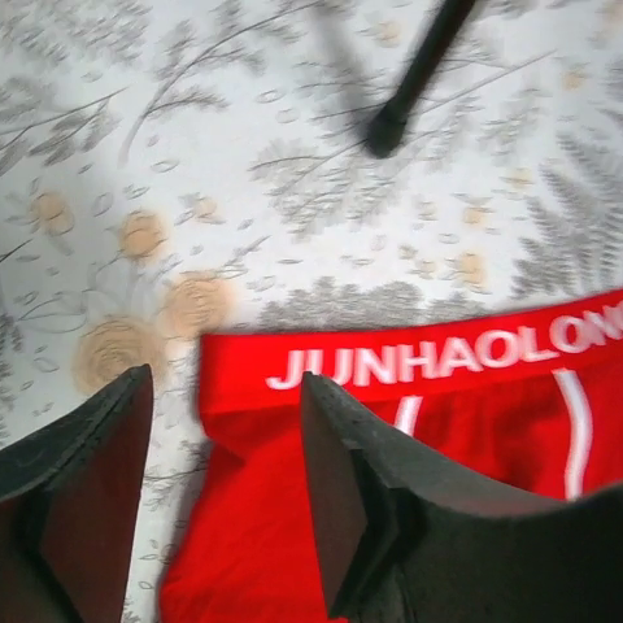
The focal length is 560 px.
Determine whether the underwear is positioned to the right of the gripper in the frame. yes
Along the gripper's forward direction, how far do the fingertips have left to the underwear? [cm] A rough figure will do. Around 8 centimetres to go.
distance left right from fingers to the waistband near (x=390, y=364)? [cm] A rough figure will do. Estimate: 8 centimetres right.
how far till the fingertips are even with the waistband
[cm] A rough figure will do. The waistband: 7 centimetres.
